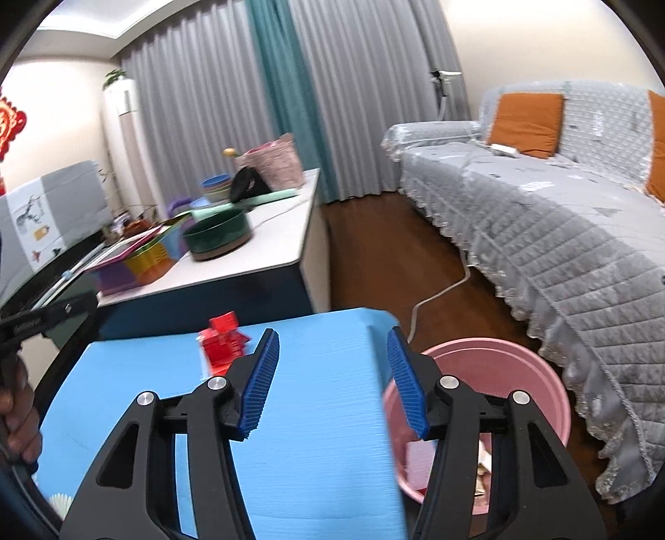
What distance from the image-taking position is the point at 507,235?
1.876 feet

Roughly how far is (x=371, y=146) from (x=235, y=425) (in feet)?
7.208

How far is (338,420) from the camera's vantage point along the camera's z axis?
23.9cm

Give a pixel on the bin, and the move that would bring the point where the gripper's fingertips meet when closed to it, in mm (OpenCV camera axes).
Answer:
(520, 366), offset (270, 99, 148)

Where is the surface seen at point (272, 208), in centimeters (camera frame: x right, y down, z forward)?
(-16.7, -18.1, 68.9)

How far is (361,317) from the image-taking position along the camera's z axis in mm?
385

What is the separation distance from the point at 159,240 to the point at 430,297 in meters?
0.840

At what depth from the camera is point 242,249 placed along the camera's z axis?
1.463 ft

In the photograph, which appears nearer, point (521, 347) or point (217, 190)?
point (521, 347)

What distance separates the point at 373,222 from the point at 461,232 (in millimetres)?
793

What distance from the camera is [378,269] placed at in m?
1.106

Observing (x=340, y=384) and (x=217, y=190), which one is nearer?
(x=340, y=384)

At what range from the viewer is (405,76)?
163.1cm

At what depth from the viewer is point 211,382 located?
7.5cm

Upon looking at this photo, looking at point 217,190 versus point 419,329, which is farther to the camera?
point 217,190

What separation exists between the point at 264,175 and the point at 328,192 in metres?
1.363

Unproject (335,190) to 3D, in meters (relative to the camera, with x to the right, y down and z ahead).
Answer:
(0.025, -0.707, 2.121)

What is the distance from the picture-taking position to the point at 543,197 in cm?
40.5
